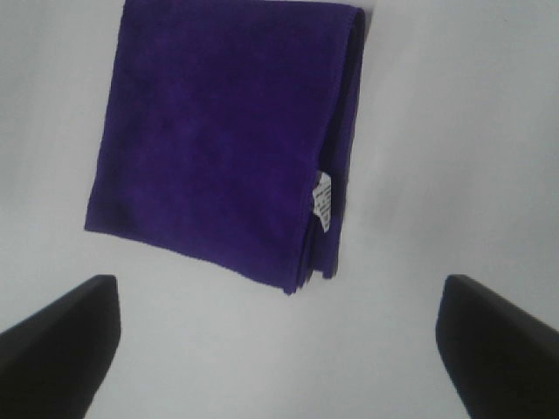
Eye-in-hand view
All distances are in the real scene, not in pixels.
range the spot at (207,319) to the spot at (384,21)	0.224 meters
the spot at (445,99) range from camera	0.244 meters
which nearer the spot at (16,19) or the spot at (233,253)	The spot at (233,253)
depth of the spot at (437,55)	0.245 meters
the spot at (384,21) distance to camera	0.254 meters
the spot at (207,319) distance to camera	0.307 meters
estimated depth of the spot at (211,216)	0.284 meters
